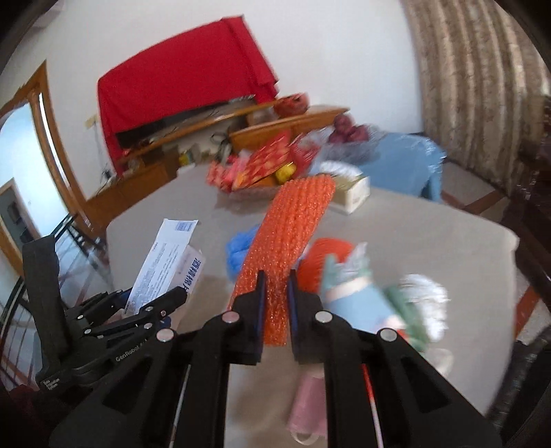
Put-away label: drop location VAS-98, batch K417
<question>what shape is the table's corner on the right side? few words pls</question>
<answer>rounded corner</answer>
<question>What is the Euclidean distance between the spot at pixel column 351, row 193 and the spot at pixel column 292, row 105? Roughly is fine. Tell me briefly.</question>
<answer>Just about 109cm.</answer>
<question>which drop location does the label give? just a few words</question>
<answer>VAS-98</answer>
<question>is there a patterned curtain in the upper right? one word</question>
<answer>yes</answer>
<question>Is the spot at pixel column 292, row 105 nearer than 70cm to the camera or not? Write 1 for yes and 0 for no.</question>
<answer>0</answer>
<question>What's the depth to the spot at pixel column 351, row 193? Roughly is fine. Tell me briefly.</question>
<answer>Roughly 40cm from the viewpoint.</answer>
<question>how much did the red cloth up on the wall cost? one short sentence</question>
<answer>Can't tell the price from a photo.</answer>
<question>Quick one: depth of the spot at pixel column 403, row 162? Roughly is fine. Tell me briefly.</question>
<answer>Approximately 57cm.</answer>
